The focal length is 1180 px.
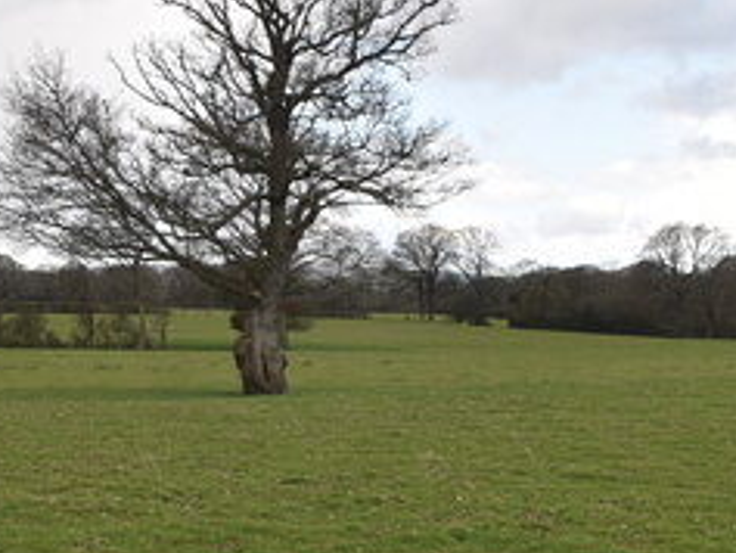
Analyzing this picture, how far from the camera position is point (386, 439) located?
23527 mm

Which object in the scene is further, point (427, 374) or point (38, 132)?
point (427, 374)

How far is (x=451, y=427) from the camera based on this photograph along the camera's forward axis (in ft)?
84.5

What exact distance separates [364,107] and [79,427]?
1410 cm

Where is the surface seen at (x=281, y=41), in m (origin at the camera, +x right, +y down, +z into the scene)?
(-2.57, -7.05, 35.79)

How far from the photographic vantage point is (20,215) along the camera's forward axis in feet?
117

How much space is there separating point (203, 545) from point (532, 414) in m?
14.8

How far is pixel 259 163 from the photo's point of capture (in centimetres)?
3498

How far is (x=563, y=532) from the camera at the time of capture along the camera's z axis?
14592 millimetres

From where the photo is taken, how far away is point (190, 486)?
59.8 feet

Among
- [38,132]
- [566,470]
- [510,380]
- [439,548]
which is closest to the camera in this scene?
[439,548]

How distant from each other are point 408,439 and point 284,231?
13.4 metres

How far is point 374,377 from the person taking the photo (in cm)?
4799

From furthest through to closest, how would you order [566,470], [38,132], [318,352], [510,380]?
1. [318,352]
2. [510,380]
3. [38,132]
4. [566,470]

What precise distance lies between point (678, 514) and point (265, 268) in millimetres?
21592

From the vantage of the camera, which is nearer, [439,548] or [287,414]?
[439,548]

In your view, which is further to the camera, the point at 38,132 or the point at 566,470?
the point at 38,132

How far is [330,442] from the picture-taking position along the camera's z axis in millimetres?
23199

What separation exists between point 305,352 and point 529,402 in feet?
138

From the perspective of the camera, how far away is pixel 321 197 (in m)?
35.7

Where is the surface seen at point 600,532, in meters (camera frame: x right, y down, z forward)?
(2.94, 3.23, 14.57)

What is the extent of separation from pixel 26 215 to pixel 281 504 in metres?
21.4

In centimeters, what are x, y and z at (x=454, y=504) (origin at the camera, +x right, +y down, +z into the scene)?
(123, 319, 1629)
